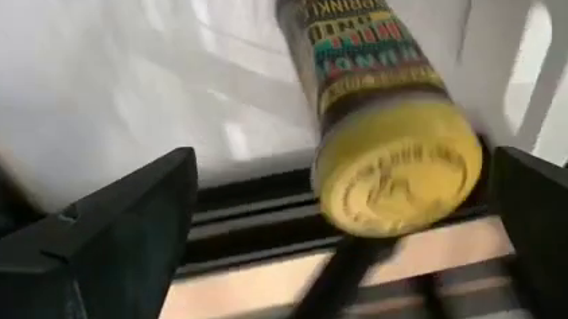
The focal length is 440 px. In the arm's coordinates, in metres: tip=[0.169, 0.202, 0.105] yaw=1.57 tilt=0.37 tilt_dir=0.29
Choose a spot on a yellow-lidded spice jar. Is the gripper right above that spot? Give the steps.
Yellow-lidded spice jar: at (376, 112)
Where the gripper would land: (342, 113)
Gap right in the picture ≈ 0.009 m
Gap up in the picture ≈ 0.003 m
Picture right, in the arm's axes = (cos(yaw), sin(yaw)) = (cos(1.57), sin(1.57)) = (0.001, 1.000)
Picture up, in the arm's axes = (-sin(yaw), cos(yaw)) = (-1.000, 0.001)
Move = gap right · picture right + gap up · picture up = 0.009 · (0.001, 1.000) + 0.003 · (-1.000, 0.001) = (-0.003, 0.009) m
Goal = tip + move = (0.169, 0.202) + (-0.003, 0.009) = (0.166, 0.211) m
Length of the move = √((-0.003)² + 0.009²) = 0.009 m
Lined up (within 0.02 m)? 0.009 < 0.02, so yes
